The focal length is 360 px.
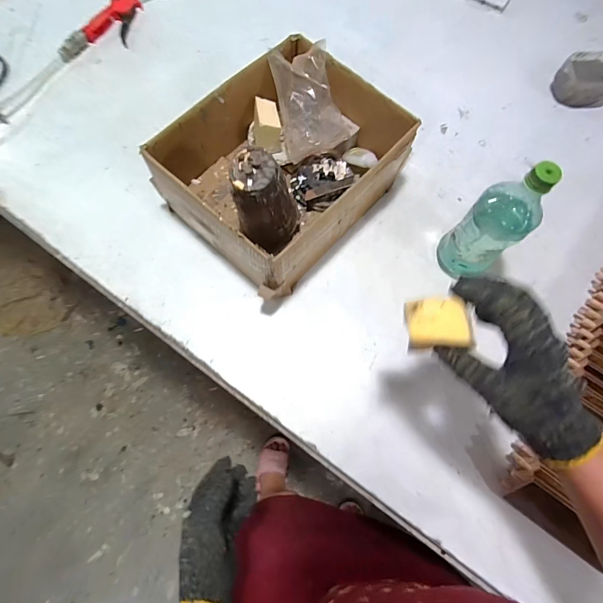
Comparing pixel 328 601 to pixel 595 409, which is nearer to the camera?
pixel 328 601

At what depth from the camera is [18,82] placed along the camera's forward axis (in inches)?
26.22

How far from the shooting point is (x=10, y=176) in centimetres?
59.8

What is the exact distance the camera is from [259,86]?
56.8 centimetres

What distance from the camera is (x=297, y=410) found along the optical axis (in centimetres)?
49.5

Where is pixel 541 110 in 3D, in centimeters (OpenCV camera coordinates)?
(46.8, -37.2, 72.3)

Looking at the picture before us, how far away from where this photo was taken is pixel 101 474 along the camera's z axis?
120.6cm

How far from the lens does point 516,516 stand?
47.0cm

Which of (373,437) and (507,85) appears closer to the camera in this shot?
(373,437)

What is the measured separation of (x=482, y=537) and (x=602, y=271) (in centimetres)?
44.6

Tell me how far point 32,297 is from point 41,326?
0.125m

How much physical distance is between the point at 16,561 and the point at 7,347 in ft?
2.394

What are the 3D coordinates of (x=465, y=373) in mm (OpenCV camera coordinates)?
(139, 61, 304)

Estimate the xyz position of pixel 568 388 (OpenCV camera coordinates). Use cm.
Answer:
(20.6, 6.8, 28.0)

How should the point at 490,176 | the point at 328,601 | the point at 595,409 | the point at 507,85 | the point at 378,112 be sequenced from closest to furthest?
the point at 328,601 → the point at 595,409 → the point at 378,112 → the point at 490,176 → the point at 507,85

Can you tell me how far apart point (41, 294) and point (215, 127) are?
4.044 ft

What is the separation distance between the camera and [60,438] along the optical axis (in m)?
1.224

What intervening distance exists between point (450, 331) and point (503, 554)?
0.356 meters

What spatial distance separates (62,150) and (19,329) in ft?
3.473

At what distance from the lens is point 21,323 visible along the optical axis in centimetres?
134.5

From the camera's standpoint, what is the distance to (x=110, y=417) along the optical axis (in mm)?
1261

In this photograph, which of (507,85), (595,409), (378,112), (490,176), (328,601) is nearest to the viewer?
(328,601)
